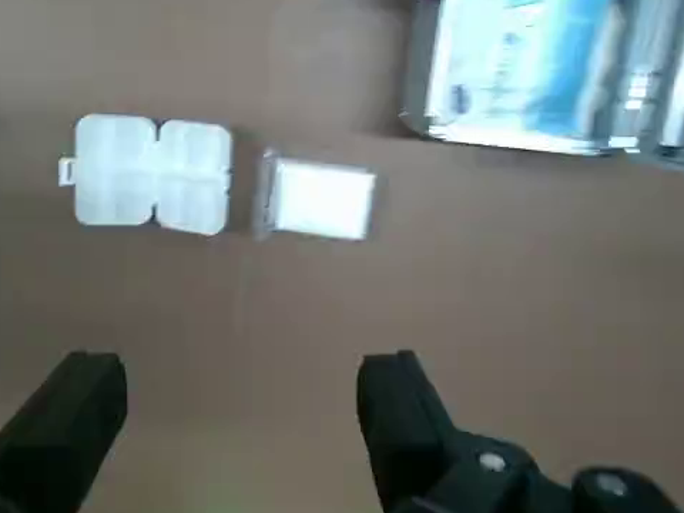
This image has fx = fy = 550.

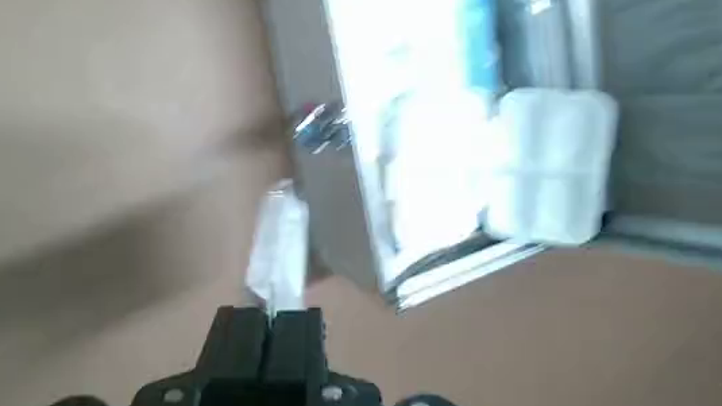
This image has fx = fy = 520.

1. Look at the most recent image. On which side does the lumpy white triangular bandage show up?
right
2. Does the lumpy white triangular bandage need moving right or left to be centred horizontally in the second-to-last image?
right
